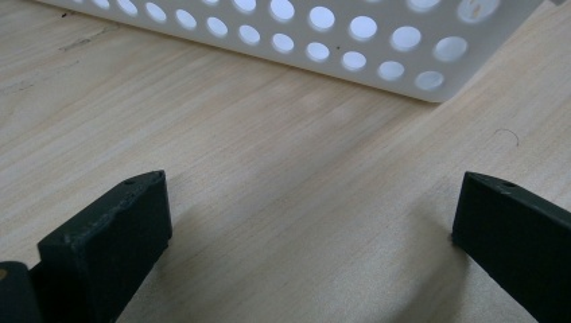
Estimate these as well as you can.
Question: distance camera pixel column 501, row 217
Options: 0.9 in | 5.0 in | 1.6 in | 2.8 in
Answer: 2.8 in

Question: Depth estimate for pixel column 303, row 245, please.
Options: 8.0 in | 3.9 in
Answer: 3.9 in

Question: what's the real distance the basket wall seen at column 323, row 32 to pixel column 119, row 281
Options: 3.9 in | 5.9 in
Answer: 3.9 in

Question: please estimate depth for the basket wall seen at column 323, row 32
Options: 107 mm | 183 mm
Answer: 107 mm

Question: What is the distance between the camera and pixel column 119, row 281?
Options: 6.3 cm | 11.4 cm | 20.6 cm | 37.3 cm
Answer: 6.3 cm

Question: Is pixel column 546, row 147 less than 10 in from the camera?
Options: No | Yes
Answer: Yes

